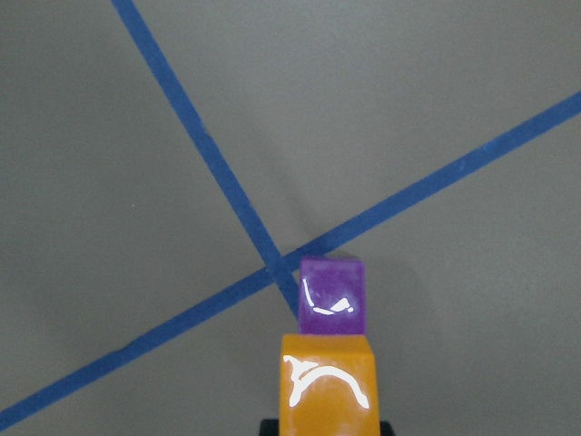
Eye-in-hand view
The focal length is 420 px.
Measure the orange trapezoid near (327, 382) to the spot at pixel (546, 133), straight line. Report lengths in metres.
Looks like 0.169 metres.

Is the orange trapezoid near (327, 382) more distant from the camera than 0.1 metres? Yes or no?
yes

How far apart, point to point, are the purple brick near (333, 294) and the spot at pixel (113, 189) in metres?
Looks like 0.131 metres.

Seen from the camera, which is farther off, the spot at pixel (137, 390) or the purple brick near (333, 294)?
The spot at pixel (137, 390) is more distant.

